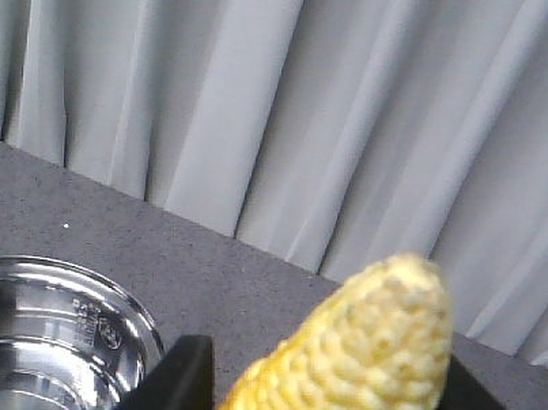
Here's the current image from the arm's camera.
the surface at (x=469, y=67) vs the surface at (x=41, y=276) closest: the surface at (x=41, y=276)
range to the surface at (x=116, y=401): 0.587 m
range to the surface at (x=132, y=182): 0.908 m
